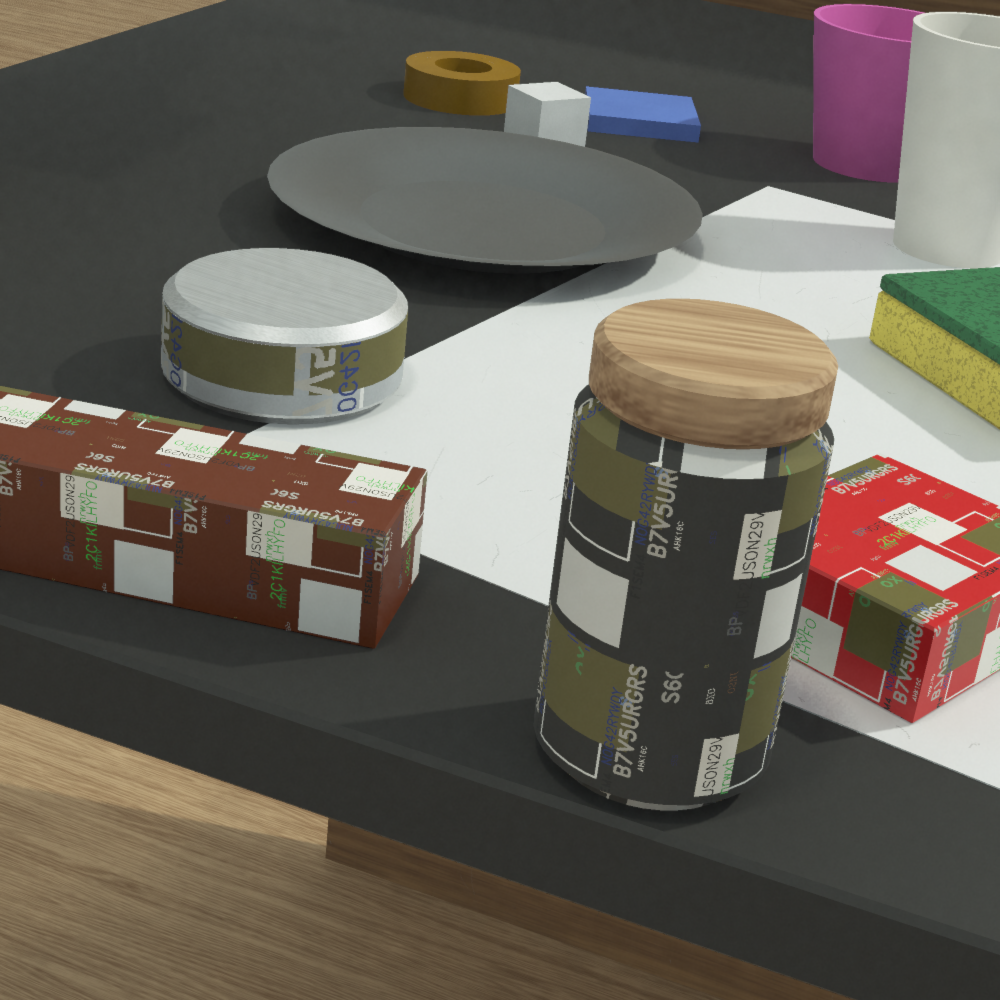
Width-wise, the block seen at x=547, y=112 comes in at 42 mm.
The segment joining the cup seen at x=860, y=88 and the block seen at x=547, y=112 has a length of 161 mm.
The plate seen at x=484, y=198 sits 849 mm from the camera.
